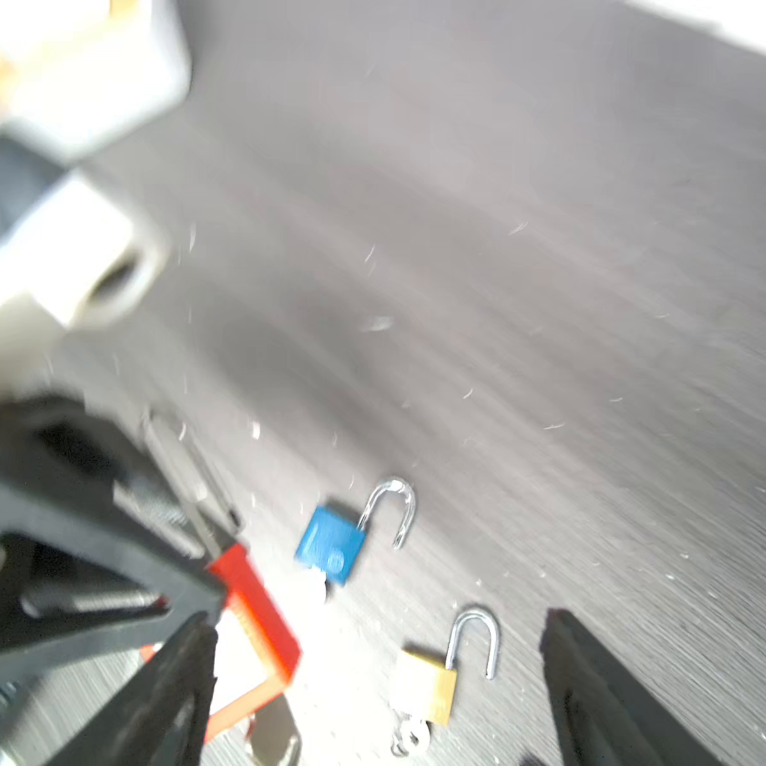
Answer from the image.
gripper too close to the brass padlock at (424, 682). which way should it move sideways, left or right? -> Left
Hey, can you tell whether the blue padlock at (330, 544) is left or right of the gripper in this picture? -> Left
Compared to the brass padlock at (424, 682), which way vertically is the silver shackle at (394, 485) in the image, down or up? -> Up
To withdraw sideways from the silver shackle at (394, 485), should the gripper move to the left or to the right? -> Left
